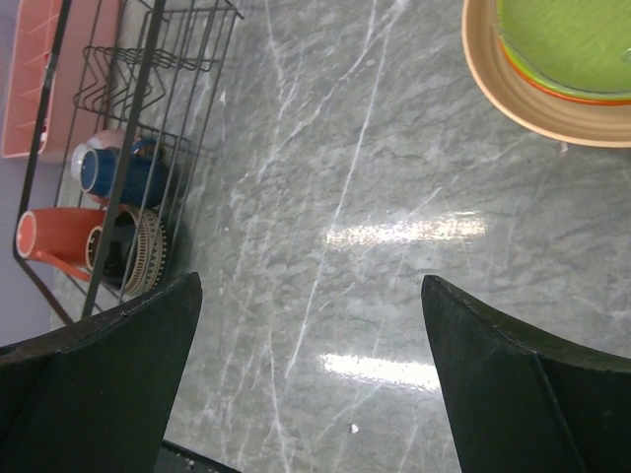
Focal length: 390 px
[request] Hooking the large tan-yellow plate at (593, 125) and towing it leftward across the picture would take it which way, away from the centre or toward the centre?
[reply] toward the centre
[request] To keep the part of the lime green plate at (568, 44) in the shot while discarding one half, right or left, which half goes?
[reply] left
